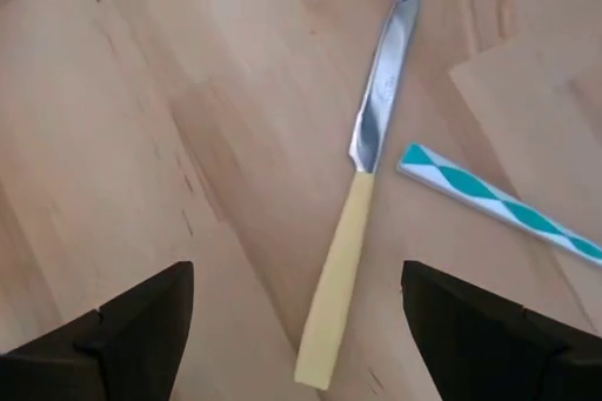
**Question:** To separate the teal-and-white handle seen at (422, 164) from the pale-yellow-handled knife seen at (328, 312) by inserting the gripper between them, on which side of the pale-yellow-handled knife seen at (328, 312) does it enter in the image, right or left?
**Answer:** Right

**Question:** If you swept your eyes up from the bottom edge of the picture, which of the pale-yellow-handled knife seen at (328, 312) or the teal-and-white handle seen at (422, 164) would you come to first?
**Answer:** The pale-yellow-handled knife

**Question:** Putting the teal-and-white handle seen at (422, 164) and the pale-yellow-handled knife seen at (328, 312) in a lunchbox without changing their sideways order in the image, on which side does the pale-yellow-handled knife seen at (328, 312) end up: left or right?
**Answer:** Left

